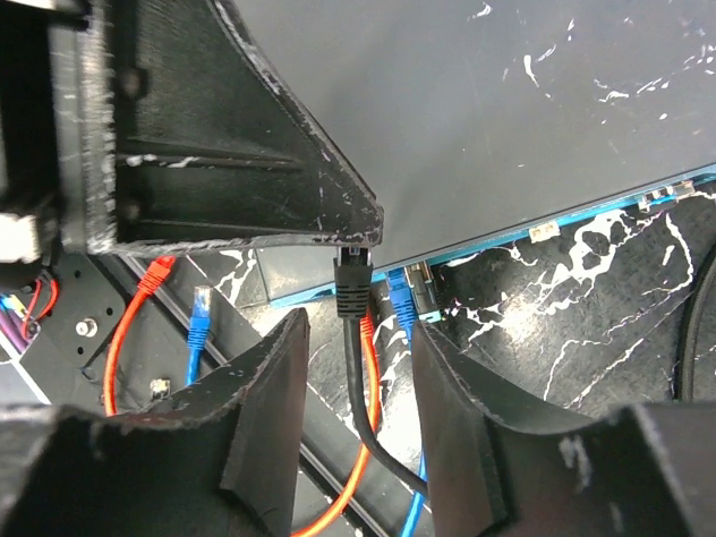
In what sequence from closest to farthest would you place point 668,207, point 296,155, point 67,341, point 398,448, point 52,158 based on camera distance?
point 52,158 → point 296,155 → point 668,207 → point 398,448 → point 67,341

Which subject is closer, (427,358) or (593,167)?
(427,358)

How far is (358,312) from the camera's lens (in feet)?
0.525

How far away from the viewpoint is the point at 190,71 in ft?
0.328

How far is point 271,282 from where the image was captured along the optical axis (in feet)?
0.812

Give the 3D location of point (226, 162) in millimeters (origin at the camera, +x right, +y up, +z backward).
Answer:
(-33, 27, -112)

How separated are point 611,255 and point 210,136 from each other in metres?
0.220

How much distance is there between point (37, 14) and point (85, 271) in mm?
292

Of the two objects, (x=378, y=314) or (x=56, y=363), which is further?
(x=56, y=363)

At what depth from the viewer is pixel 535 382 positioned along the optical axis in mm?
250

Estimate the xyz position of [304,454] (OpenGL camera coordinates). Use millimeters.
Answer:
(-36, -126, -297)

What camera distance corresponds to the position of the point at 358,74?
0.769ft

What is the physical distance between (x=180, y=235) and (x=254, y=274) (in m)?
0.187

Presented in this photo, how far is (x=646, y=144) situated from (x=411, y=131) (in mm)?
108

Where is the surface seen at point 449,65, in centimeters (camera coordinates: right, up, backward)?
(4.6, 10.2, -22.2)

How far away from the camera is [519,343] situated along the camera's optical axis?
253 mm

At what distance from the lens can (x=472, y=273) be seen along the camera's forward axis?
0.260 m

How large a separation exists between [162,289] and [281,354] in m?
0.252

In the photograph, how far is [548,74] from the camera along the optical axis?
0.688 feet

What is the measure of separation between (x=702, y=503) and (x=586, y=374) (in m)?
0.240

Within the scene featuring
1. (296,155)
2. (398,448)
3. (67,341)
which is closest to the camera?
(296,155)

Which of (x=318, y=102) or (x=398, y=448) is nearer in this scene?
(x=318, y=102)

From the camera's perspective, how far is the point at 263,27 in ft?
0.818
